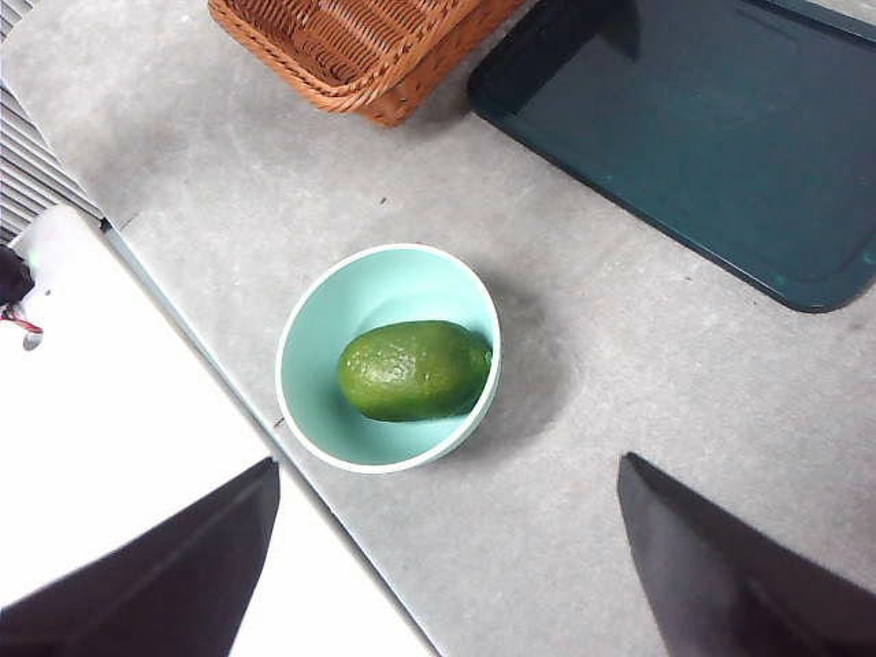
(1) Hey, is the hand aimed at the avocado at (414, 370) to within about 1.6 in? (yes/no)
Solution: no
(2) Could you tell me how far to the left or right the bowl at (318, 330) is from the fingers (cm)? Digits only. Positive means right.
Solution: -7.2
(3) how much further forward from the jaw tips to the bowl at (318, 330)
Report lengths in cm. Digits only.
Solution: 21.2
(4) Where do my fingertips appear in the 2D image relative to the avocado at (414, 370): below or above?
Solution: below
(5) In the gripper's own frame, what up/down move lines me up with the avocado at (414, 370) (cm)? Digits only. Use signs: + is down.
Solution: 5.7
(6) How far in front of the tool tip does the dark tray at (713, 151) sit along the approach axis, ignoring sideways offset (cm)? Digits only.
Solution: 25.6
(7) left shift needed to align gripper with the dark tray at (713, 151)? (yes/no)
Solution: no
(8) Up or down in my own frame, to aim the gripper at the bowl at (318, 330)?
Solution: down
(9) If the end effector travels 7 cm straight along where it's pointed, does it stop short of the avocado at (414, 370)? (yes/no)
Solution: yes
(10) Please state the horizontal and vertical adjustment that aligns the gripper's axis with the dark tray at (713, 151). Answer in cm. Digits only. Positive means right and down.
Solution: [14.8, -3.8]
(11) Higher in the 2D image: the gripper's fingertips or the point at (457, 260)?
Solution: the point at (457, 260)
